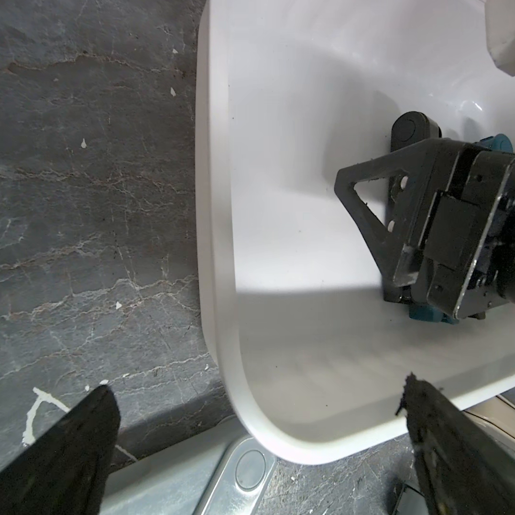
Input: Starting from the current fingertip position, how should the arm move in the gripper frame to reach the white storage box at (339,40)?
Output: right by 2.2 inches, then up by 3.8 inches, then forward by 8.4 inches
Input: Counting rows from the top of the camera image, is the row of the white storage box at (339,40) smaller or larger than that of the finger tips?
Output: smaller
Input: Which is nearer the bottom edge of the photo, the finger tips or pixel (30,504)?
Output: pixel (30,504)
